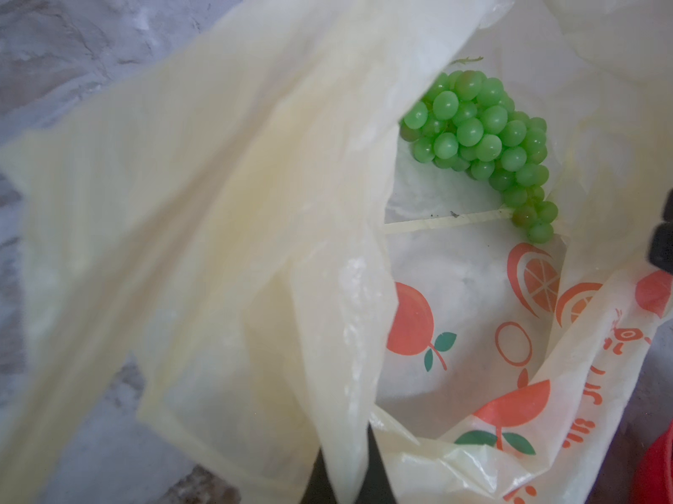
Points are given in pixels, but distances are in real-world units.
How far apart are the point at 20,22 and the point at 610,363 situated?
0.377 meters

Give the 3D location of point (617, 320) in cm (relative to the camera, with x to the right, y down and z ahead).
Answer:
(16.6, 3.8, 15.6)

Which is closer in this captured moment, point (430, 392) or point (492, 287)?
point (430, 392)

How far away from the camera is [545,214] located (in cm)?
21.9

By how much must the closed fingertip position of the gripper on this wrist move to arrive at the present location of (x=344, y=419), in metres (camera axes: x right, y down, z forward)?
(-0.004, -0.011, -0.019)

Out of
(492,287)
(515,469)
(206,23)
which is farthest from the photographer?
(206,23)

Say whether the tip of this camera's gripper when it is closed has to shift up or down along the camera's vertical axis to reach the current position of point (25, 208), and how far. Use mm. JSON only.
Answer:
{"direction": "up", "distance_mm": 72}

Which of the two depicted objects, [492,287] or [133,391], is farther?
[492,287]

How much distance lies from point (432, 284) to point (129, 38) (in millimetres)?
246

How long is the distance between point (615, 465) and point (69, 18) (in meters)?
0.439

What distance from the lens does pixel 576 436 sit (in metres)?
0.122

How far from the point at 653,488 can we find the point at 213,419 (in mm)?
222

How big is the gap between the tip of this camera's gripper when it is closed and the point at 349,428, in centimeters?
2.2

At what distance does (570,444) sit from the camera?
0.393 ft

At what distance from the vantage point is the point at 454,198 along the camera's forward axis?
8.58 inches

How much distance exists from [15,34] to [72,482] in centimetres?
21.9

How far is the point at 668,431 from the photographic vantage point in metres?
0.140

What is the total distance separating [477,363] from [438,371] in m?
0.029

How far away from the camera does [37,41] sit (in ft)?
0.574

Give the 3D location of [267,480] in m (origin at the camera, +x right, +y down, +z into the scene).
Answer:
(-0.029, 0.091, 0.119)

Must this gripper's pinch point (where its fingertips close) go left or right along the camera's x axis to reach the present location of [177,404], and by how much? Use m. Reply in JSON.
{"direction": "left", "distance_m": 0.074}

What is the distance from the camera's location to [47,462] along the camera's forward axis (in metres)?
0.109

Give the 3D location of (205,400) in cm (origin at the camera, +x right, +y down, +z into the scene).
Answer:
(-5.7, 6.2, 12.7)

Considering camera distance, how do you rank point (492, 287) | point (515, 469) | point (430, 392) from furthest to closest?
point (492, 287)
point (430, 392)
point (515, 469)

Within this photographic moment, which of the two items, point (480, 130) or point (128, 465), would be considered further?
point (480, 130)

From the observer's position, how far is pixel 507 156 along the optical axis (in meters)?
0.208

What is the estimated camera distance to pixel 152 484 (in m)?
0.114
